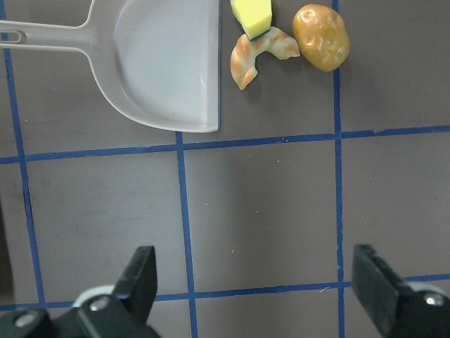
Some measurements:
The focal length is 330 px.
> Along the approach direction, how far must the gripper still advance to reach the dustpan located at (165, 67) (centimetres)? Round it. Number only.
35
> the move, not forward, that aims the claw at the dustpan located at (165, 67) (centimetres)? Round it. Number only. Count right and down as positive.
[-11, -12]
